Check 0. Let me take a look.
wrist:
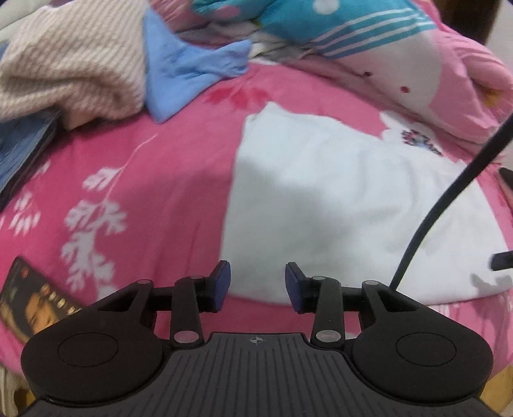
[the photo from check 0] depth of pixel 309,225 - 9.3 in
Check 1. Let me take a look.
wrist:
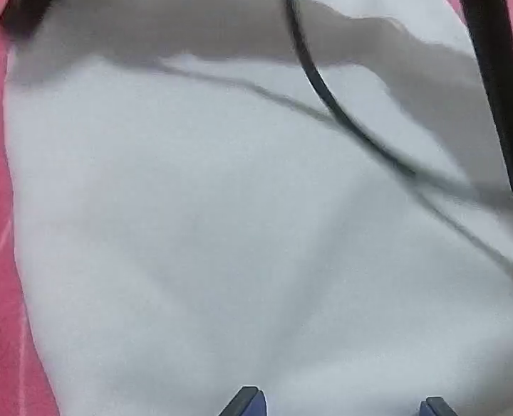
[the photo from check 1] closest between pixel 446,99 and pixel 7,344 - Pixel 7,344
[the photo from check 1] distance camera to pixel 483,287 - 7.1 in
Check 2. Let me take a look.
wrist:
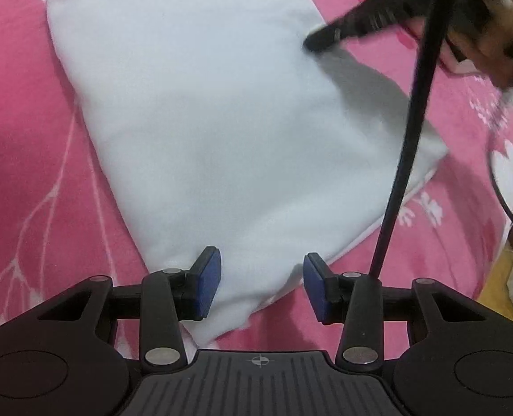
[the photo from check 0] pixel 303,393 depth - 1.7 in
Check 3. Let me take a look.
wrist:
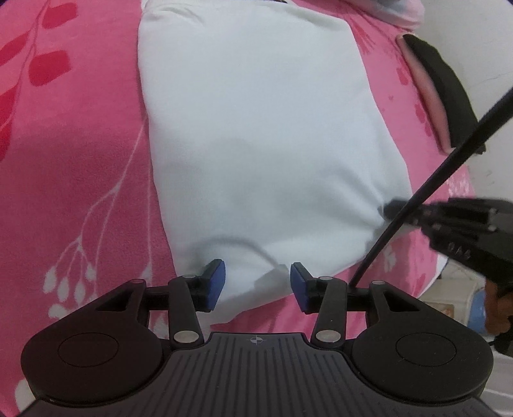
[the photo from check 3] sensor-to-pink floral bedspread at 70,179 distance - 5.2 in
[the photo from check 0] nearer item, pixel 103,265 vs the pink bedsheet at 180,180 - Pixel 103,265
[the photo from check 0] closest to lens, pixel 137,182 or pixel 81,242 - Pixel 81,242
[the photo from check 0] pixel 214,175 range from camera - 10.5 in
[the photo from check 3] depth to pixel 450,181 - 15.0 in
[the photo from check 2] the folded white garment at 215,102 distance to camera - 7.5 in
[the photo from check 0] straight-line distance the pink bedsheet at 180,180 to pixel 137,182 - 2.0 in
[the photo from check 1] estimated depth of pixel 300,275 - 7.0 in
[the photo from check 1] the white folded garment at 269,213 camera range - 7.4 in
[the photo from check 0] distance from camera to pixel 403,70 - 14.5 in
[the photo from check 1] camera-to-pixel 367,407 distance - 6.2 in
